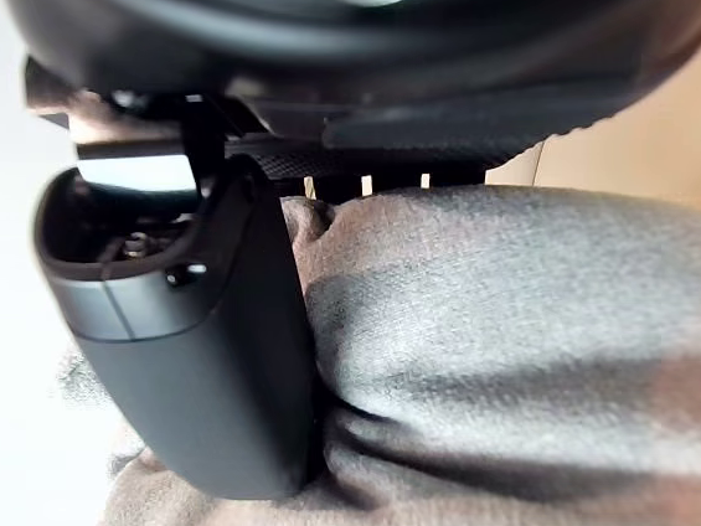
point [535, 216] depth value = 8cm
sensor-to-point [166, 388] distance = 6cm
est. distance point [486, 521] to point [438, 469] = 1cm
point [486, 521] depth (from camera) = 6cm
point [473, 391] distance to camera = 7cm
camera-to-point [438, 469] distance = 7cm
